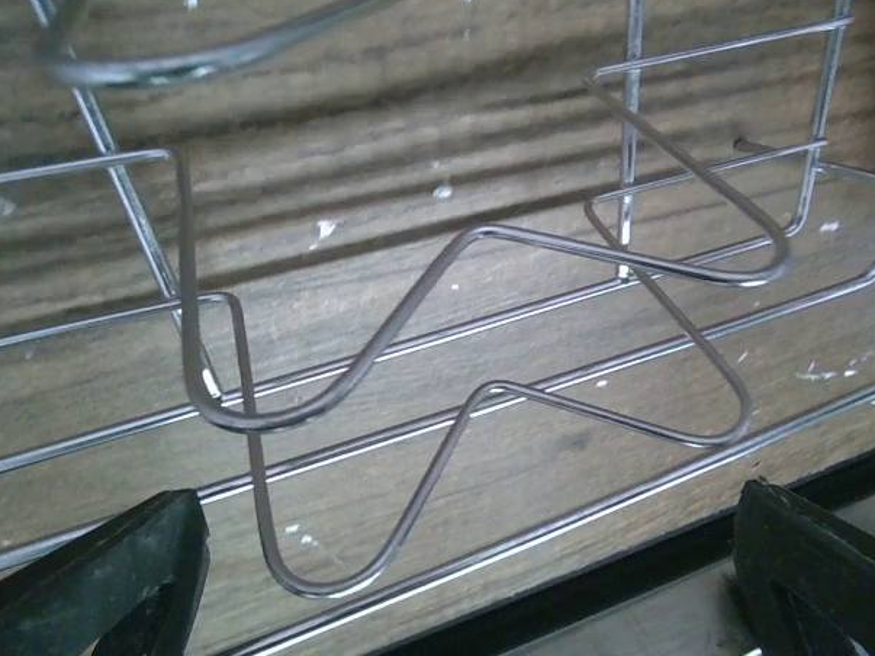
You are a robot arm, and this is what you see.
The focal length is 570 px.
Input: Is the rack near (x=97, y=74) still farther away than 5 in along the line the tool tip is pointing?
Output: no
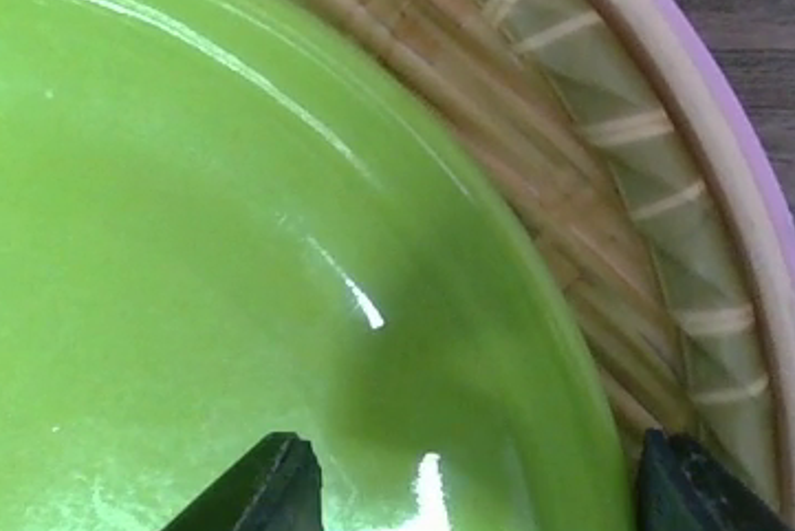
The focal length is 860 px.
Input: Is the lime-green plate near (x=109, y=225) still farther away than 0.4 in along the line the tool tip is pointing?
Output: yes
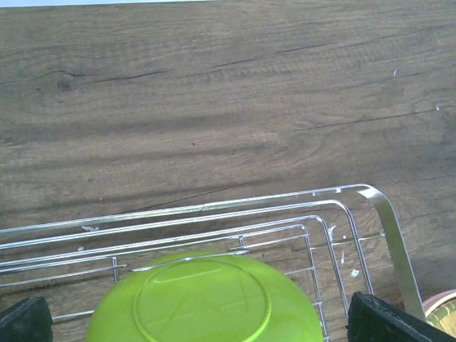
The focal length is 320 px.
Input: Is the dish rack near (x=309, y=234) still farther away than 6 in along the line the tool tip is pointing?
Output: yes
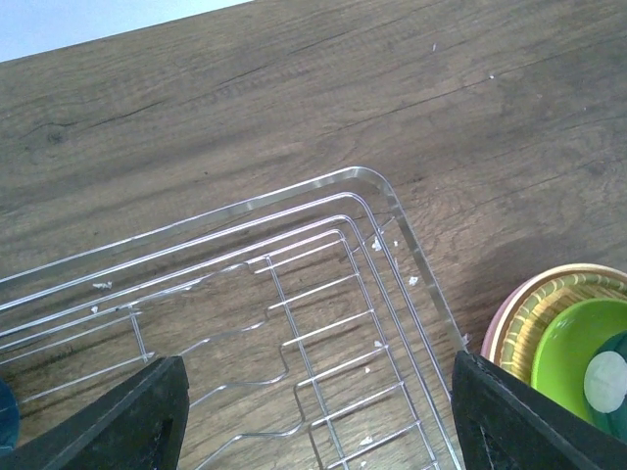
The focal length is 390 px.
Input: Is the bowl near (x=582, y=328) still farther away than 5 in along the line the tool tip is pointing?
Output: yes
